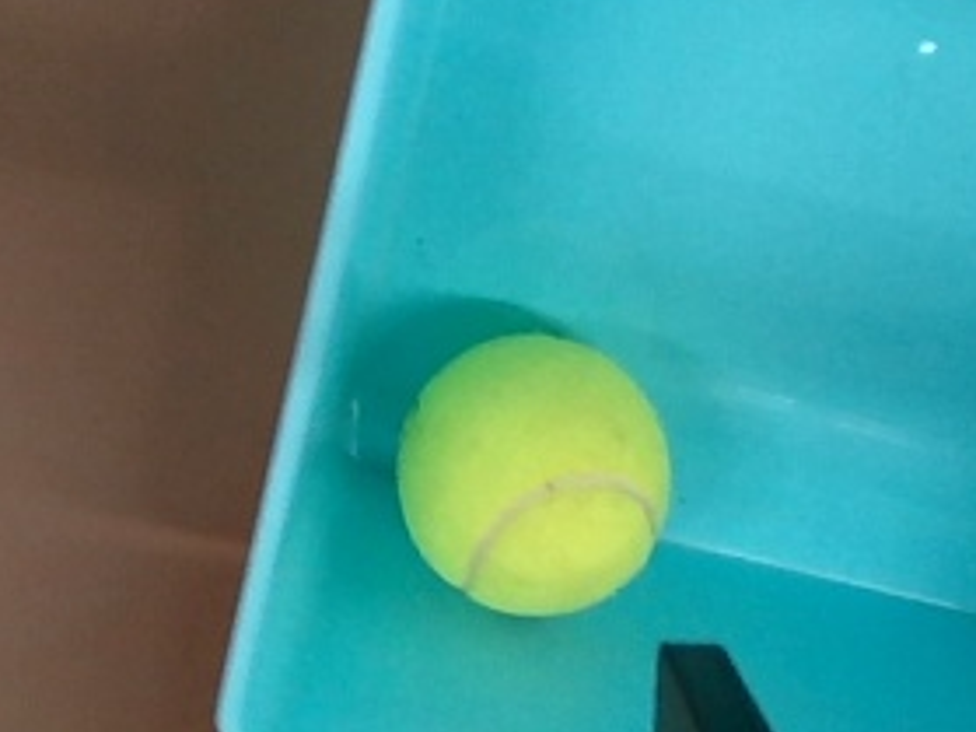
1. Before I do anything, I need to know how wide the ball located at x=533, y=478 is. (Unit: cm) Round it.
6 cm
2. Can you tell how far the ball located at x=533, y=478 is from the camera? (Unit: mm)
299 mm
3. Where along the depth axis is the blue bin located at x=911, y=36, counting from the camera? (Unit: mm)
305 mm
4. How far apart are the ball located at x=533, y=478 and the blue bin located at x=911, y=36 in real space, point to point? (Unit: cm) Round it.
13 cm
